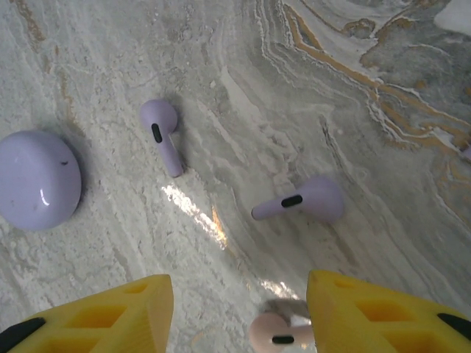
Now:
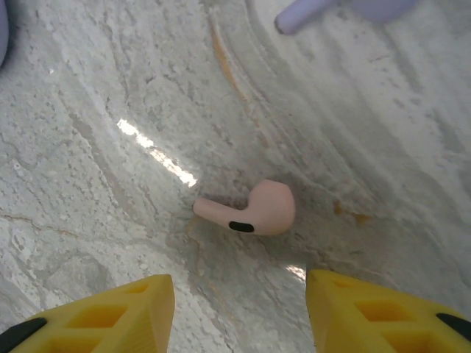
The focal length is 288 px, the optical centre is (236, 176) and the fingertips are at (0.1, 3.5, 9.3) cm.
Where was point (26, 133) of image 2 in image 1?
[81, 256]
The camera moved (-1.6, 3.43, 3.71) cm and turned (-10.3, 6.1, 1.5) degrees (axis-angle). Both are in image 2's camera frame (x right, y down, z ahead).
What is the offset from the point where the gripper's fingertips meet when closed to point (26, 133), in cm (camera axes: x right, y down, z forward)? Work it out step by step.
Match in image 1: (81, 256)
Lens distortion: small
Corrected for the turn = (81, 256) rotated by (10.3, -6.1, -1.5) degrees = (47, 210)
Disparity in y = 210 − 133 = 77 px
Pixels from centre = 210 − 176 = 34 px
Depth = (focal length × move down − pixels from centre × move ahead) / disparity = (288 × 3.43 − 34 × 3.71) / 77 = (987.84 − 126.14) / 77 = 861.7 / 77 = 11.2 cm
Right of the camera = (x − centre x) × depth / focal length = (26 − 236) × 11.2 / 288 = -8.2 cm
Down from the camera = (y − centre y) × depth / focal length = (133 − 176) × 11.2 / 288 = -1.7 cm
From the fingertips = (right, down, depth) − fingertips = (-8.2, -1.7, 11.2) − (0.1, 3.5, 9.3) = (-8.3, -5.2, 1.9) cm
Between the fingers? no
